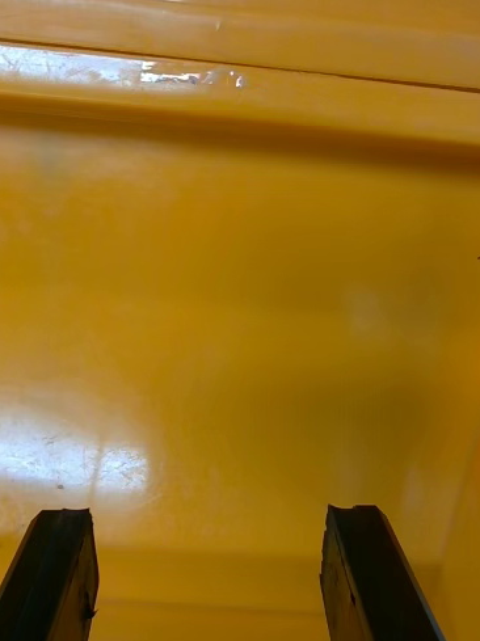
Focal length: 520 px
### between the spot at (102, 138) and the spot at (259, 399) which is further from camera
the spot at (259, 399)

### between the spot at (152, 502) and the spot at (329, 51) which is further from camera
the spot at (152, 502)

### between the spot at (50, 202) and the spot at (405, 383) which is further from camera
the spot at (405, 383)

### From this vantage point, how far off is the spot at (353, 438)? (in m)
I'd estimate 0.277 metres.

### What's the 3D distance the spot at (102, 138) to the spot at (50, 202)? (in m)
About 0.037 metres, straight-line.

